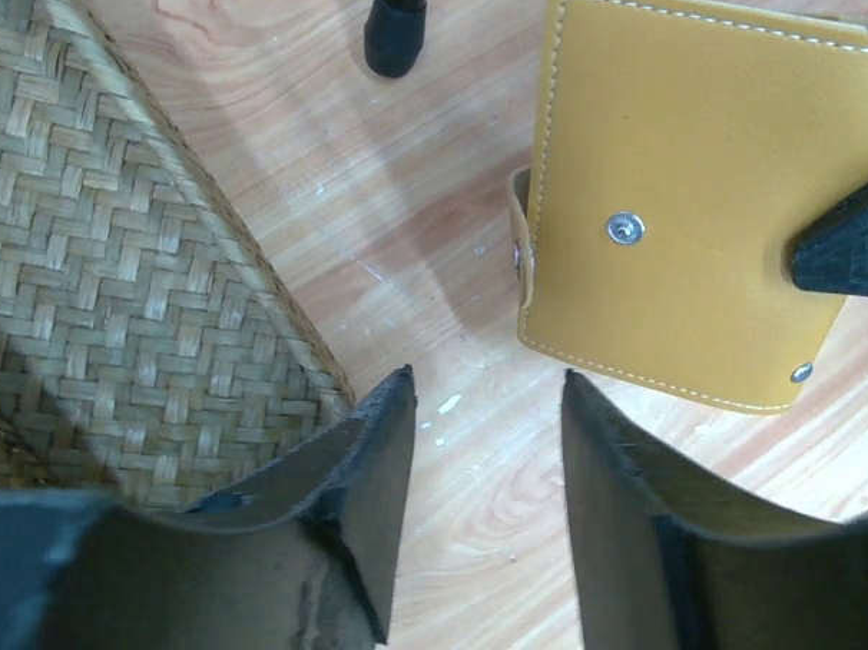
Is the card holder at column 729, row 112's pixel x-coordinate less than half the image width? -> No
A card covers exactly one half of the image, right or left. Which half must it be if the card holder at column 729, row 112 is showing? -> Left
For the shortest reach from an image edge to the woven tray at column 66, row 249, should the arm enter from the right or left edge? -> Left
